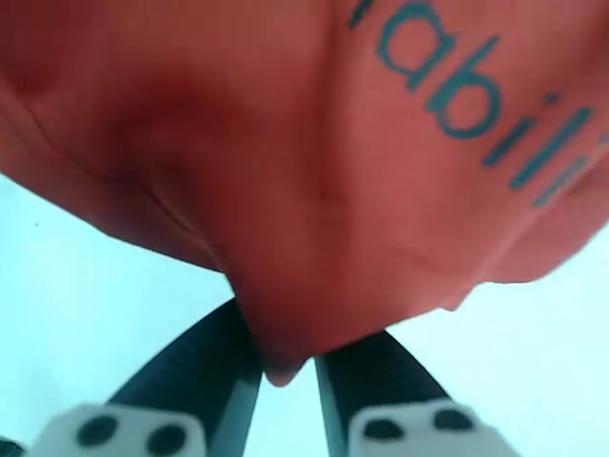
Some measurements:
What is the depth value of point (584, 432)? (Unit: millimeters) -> 165 millimeters.
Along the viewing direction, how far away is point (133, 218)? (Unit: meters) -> 0.125 meters.
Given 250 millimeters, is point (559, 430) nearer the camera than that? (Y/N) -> Y.
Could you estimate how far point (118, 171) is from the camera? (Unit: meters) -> 0.120 meters.
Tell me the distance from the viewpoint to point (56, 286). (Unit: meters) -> 0.153 meters.
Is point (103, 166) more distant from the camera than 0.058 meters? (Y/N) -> Y.
